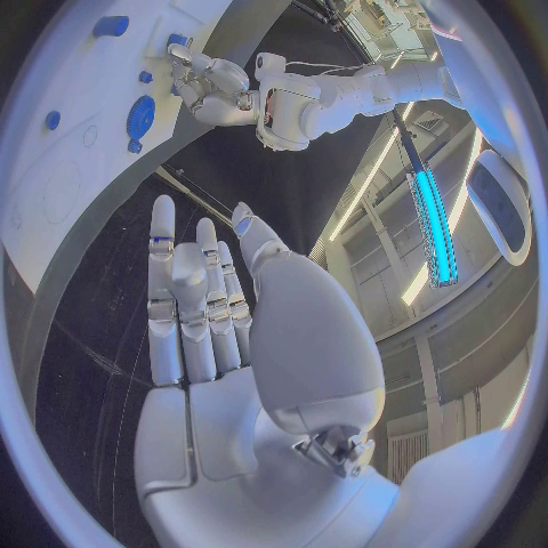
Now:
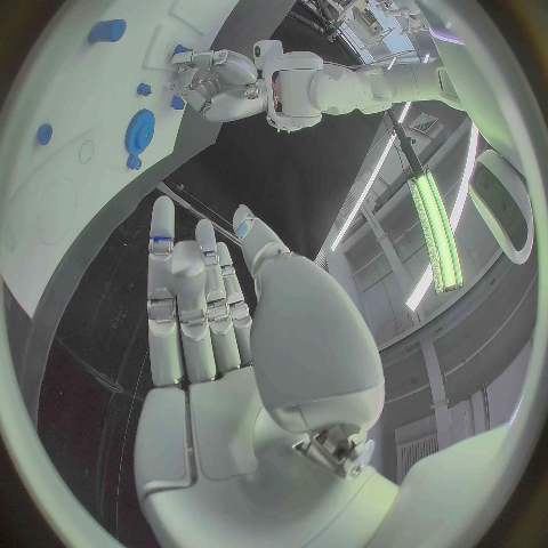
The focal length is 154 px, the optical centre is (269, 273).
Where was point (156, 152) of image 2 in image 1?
[156, 136]
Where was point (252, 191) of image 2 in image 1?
[252, 177]
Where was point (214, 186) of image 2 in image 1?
[213, 172]
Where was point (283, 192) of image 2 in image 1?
[283, 179]
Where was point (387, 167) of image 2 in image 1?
[389, 161]
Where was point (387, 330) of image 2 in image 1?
[382, 323]
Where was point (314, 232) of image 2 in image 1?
[313, 221]
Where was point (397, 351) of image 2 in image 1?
[392, 344]
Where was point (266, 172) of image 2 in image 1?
[266, 159]
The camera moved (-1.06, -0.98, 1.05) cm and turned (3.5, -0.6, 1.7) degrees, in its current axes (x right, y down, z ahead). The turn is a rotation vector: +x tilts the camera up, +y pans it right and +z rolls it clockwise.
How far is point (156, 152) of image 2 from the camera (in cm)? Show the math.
Match in image 1: (156, 136)
Lens distortion: too large to triangulate
Depth by eye ~ 23.6 cm
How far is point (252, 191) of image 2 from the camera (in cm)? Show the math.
Match in image 1: (252, 177)
Lens distortion: too large to triangulate
Depth by eye ~ 108.7 cm
